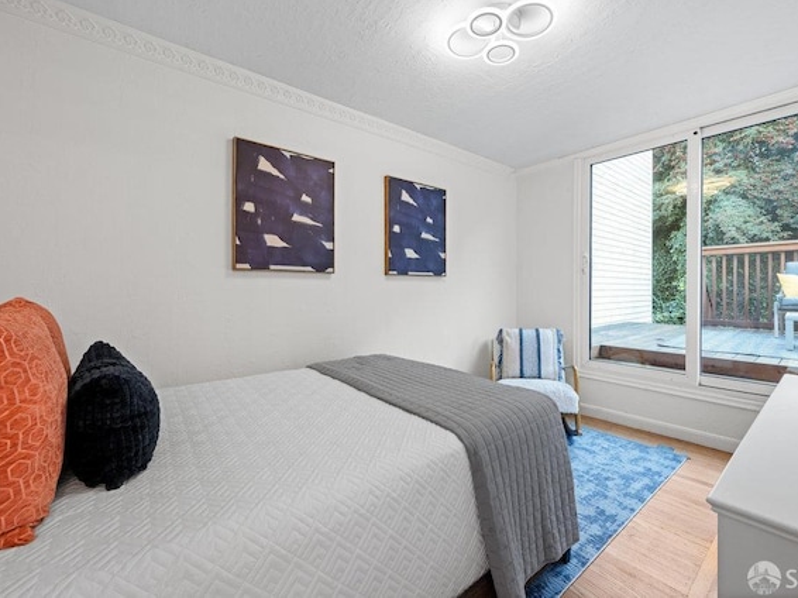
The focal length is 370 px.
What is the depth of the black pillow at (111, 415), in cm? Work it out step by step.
Endpoints: (114, 346), (107, 490)
Physical size: about 36.6 cm
Size in pixels = sqrt((114 - 107)^2 + (490 - 346)^2) = 144 px
Depth = focal length * physical size / size in pixels = 370 * 36.6 / 144 = 94.0 cm
